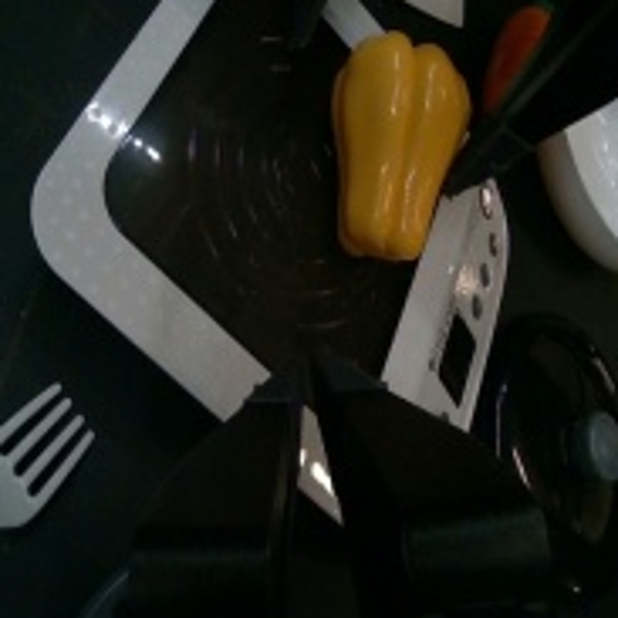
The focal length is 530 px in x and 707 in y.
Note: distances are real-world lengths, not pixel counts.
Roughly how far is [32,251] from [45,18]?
0.072 metres

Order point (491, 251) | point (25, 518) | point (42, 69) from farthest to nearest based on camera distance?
point (491, 251) → point (42, 69) → point (25, 518)

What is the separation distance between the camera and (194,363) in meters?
0.172

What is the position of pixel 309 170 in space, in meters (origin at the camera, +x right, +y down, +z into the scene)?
(0.000, -0.041, 0.208)

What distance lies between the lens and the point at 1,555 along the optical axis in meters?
0.168

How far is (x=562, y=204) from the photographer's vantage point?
0.285 metres

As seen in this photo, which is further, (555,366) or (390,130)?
(555,366)

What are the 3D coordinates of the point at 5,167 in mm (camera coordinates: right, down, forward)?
(-110, -38, 187)

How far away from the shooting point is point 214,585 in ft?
0.229

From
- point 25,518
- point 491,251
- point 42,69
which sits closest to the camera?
point 25,518

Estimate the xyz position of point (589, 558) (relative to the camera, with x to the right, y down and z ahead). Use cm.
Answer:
(13.6, 9.1, 25.9)

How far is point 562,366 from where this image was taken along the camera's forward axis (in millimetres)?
276

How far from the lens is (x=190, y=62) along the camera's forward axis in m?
0.192

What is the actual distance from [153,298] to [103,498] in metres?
0.058

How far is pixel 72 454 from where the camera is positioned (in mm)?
178

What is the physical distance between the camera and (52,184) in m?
0.162

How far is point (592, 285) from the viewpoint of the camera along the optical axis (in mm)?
310

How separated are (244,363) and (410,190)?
7.7 cm

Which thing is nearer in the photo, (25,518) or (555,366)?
(25,518)

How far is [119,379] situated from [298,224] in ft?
0.258

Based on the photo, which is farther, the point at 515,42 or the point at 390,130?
the point at 515,42

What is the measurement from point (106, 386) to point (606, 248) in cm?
25.2

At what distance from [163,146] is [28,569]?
4.48 inches
